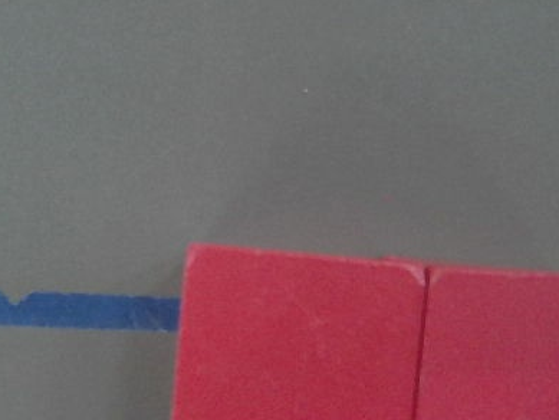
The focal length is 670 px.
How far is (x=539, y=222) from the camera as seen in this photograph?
195 mm

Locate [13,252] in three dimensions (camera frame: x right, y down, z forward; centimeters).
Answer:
(-7.5, 1.2, 18.4)

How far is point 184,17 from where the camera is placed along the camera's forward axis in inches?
7.50

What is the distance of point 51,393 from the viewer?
18.3 centimetres

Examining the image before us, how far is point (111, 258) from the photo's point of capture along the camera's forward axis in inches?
7.32

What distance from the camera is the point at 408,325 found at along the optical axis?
0.14 metres

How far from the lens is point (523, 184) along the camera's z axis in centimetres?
19.5

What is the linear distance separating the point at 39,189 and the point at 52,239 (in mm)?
15

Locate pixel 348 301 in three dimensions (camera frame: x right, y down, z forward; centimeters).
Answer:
(1.5, 1.9, 14.1)

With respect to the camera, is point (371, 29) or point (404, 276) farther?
point (371, 29)

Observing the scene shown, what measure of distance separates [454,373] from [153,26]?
122 mm

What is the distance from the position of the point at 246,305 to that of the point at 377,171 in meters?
0.07

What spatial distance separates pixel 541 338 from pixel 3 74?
15.4cm

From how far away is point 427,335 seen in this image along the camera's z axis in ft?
0.46

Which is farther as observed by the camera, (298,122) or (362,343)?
(298,122)

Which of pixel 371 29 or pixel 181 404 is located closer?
pixel 181 404

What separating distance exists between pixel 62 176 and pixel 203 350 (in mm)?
76

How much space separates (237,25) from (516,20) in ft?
0.26

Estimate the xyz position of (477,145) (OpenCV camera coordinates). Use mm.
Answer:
(56, -18, 195)

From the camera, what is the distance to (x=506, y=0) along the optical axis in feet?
0.65

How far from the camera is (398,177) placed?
0.19 meters
